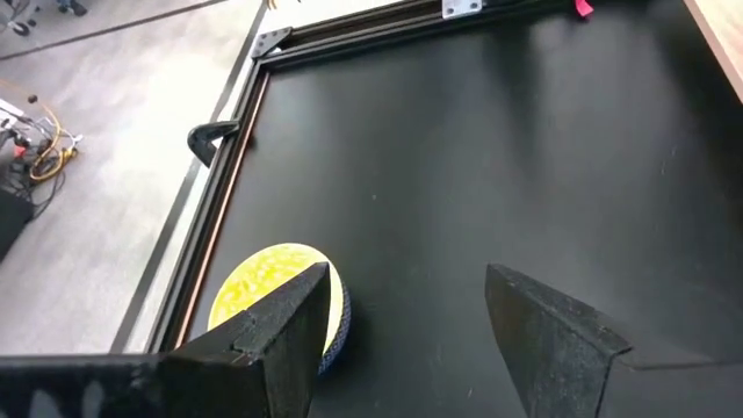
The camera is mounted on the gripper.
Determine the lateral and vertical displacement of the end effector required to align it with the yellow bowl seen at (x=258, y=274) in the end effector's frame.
Left 11.7 cm and down 11.4 cm
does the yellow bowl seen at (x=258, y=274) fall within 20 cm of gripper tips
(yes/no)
No
